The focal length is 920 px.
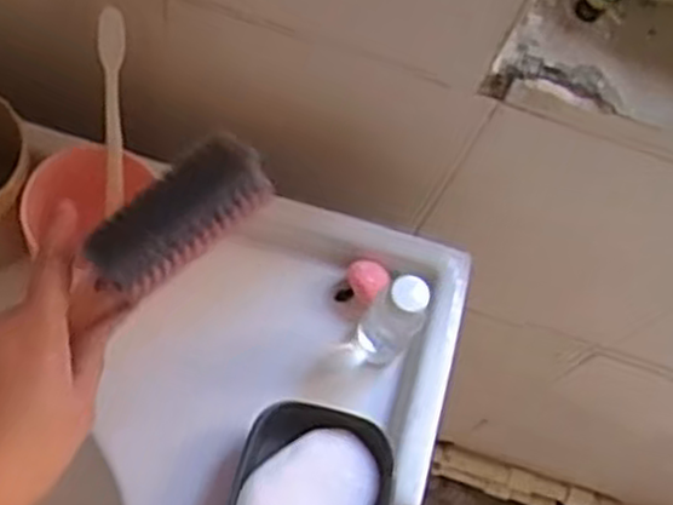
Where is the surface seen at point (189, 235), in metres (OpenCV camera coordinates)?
(-0.070, -0.008, 0.437)

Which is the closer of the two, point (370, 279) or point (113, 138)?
point (113, 138)

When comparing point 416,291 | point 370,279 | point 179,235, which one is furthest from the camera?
point 370,279

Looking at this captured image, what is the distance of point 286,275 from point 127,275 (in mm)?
171

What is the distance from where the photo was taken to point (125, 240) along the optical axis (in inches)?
16.80

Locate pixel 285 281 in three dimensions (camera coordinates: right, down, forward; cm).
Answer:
(-3.3, 1.8, 58.5)

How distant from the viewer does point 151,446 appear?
0.544 meters

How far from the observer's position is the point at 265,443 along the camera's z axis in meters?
0.533

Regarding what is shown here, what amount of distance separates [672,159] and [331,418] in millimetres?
245

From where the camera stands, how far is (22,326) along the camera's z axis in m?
0.407

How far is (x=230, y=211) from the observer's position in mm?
446

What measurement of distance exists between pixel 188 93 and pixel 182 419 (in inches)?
8.33

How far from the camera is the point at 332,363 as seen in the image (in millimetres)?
583

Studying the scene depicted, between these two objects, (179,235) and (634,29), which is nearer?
(179,235)

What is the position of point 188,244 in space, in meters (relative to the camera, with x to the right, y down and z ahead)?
(-0.071, -0.004, 0.439)

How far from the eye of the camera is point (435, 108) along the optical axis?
57.4cm

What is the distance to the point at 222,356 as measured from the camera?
1.867 ft

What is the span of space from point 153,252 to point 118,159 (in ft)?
0.376

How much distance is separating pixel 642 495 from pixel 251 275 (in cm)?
92.6

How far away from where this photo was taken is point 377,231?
0.588 metres

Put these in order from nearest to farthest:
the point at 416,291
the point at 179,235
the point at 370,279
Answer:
the point at 179,235 < the point at 416,291 < the point at 370,279

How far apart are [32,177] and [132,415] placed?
15.2 cm

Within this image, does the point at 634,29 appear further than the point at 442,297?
No
